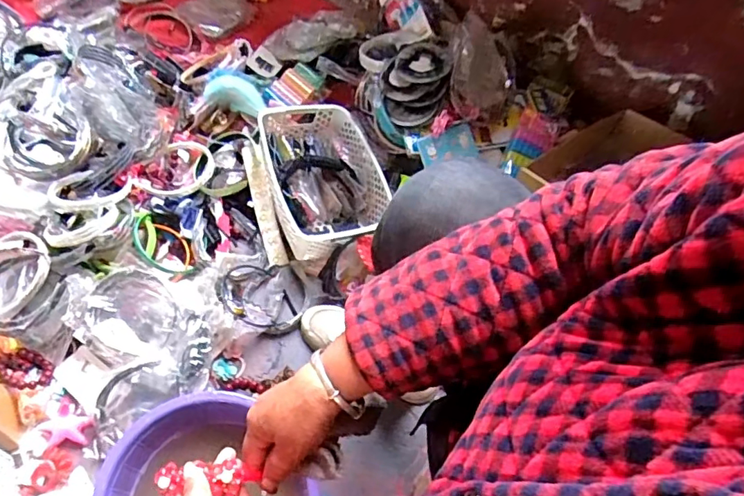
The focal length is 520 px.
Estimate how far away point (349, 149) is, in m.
0.925
